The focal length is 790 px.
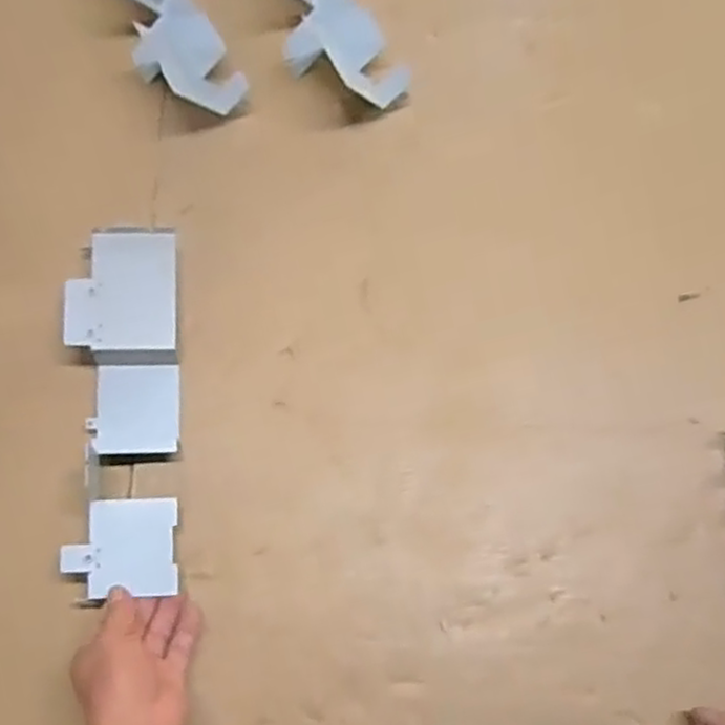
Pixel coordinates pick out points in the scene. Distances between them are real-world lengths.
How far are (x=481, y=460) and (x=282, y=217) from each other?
0.944 ft

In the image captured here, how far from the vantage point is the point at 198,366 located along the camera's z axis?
0.706 metres

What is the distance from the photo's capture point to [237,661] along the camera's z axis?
0.628 m

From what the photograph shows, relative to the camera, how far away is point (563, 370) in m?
0.733

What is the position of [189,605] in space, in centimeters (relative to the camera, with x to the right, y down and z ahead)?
(-14.4, 20.2, 63.5)

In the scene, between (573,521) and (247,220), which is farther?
(247,220)

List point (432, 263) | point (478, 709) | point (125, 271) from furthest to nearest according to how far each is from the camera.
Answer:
point (432, 263)
point (125, 271)
point (478, 709)

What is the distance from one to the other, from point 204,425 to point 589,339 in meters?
0.357

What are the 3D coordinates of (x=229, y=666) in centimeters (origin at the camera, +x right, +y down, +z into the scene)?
(-11.0, 25.1, 62.4)

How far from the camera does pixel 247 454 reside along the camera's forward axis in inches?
27.21

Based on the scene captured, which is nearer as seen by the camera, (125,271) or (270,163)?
(125,271)

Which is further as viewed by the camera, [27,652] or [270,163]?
[270,163]

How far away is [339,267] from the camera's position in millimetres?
753

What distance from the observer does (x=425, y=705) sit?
62.8 cm

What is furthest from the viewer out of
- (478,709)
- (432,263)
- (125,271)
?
(432,263)

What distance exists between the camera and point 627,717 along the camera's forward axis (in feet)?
2.078

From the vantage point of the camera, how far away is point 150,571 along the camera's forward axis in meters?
0.621

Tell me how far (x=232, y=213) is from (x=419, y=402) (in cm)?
24.4

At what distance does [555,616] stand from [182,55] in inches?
23.86

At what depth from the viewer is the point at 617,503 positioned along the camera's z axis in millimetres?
685

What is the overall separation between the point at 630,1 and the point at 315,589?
0.664 meters

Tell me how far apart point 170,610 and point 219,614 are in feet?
0.142

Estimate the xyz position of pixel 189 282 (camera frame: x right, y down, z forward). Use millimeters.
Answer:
(-157, -70, 728)
